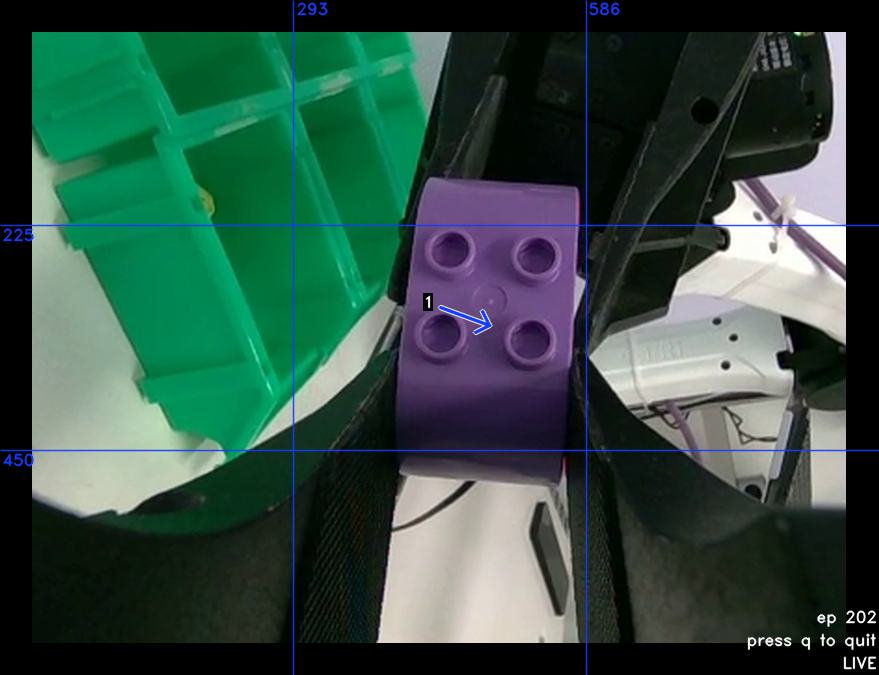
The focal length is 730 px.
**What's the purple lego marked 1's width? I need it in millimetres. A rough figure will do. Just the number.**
31

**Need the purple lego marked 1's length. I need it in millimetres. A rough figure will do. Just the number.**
56

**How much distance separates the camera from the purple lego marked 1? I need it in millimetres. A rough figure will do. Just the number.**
129

